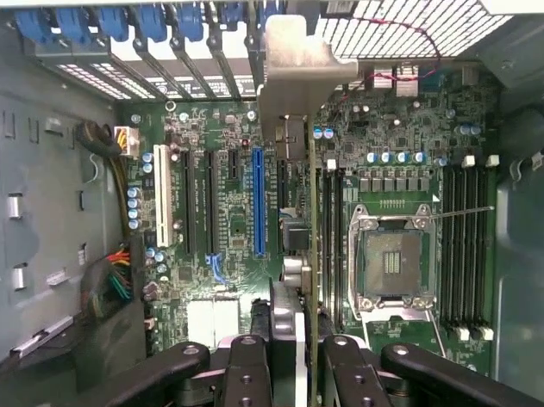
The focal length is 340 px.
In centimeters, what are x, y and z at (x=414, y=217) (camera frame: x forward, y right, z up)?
(29.0, 12.2, -1.2)

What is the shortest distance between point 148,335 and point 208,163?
16.3 centimetres

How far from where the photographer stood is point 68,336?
0.659 feet

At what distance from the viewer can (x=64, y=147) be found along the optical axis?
222mm

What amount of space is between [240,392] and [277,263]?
0.223m

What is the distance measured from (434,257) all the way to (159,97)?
271mm

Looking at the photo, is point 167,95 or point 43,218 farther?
point 167,95

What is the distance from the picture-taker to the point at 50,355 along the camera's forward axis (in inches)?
7.03

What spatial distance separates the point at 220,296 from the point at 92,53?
207 millimetres

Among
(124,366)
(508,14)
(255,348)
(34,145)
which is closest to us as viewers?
(255,348)

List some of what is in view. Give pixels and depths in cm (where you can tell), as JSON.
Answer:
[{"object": "gpu", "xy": [292, 76]}, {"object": "motherboard", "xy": [228, 231], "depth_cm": 29.7}]

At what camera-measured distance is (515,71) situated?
0.736ft

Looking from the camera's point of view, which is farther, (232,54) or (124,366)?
(124,366)

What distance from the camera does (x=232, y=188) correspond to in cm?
29.6

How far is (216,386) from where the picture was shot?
9.3 cm

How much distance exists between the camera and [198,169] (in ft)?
0.966

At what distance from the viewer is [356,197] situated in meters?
0.295

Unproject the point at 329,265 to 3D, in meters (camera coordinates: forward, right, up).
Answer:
(0.296, 0.050, -0.054)
